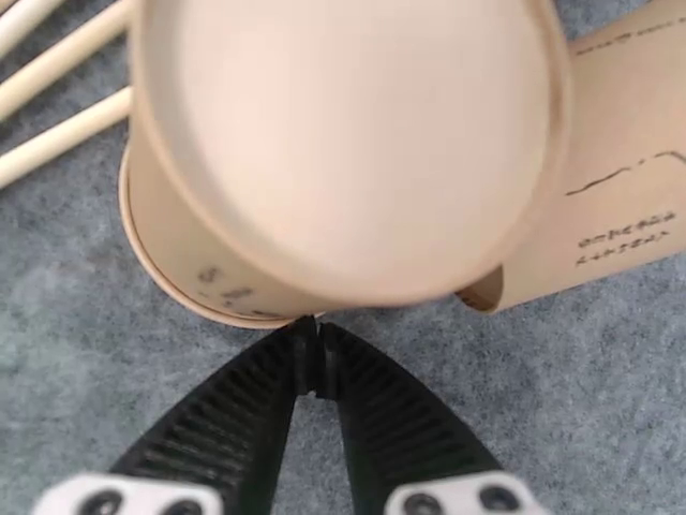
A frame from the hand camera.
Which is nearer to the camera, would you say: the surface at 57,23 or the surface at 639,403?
the surface at 57,23
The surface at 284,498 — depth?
13.7 centimeters
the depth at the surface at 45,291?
11.9 centimeters
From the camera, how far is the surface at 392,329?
14.8 centimeters
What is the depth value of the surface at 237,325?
13.0 centimeters
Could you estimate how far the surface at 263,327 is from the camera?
13.3 centimeters
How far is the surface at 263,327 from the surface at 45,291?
5.4 centimeters
